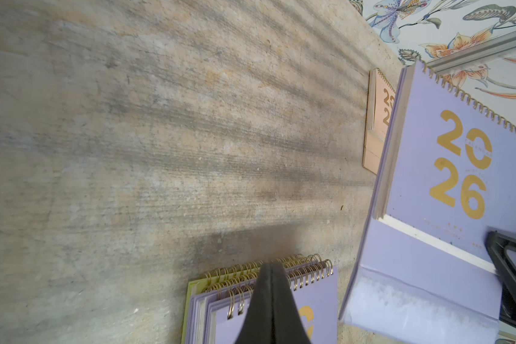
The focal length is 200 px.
Operator: What lateral correction lines the TCP up with the yellow-green calendar at (186, 316)? Roughly is fine.
Robot: 74 mm left
Operator: Give the along-axis distance from the fingertip plane to the yellow-green calendar at (186, 316). Roughly is fine.
Robot: About 36 mm
Operator: Along the hand's up/down axis, how far is the yellow-green calendar at (186, 316) from the gripper's pointing line? Roughly is fine.
Robot: 101 mm down
